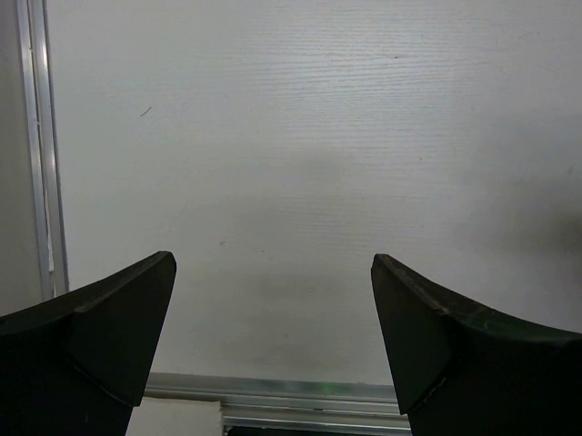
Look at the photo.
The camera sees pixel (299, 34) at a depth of 292 millimetres.
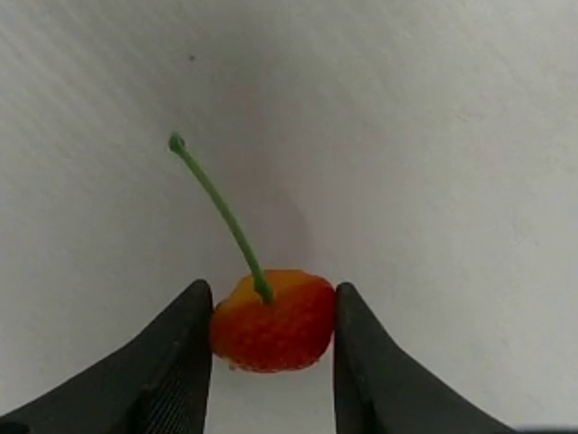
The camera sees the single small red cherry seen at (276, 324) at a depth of 140 millimetres.
